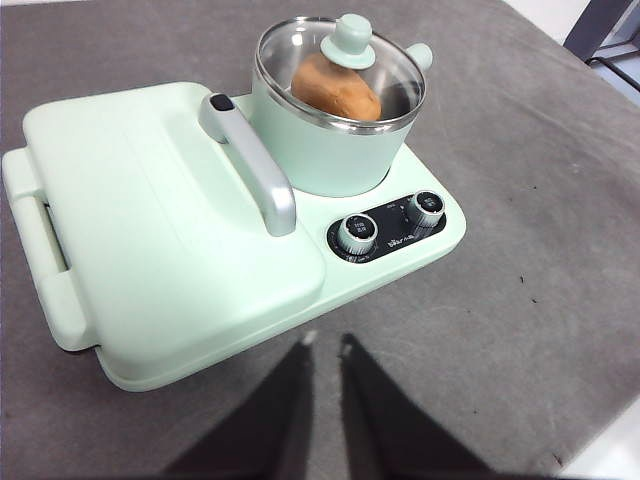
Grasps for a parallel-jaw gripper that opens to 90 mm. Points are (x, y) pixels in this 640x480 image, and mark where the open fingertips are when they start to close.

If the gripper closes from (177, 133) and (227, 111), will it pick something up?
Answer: No

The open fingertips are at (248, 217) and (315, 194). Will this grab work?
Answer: No

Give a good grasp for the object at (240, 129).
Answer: [[210, 181], [277, 154]]

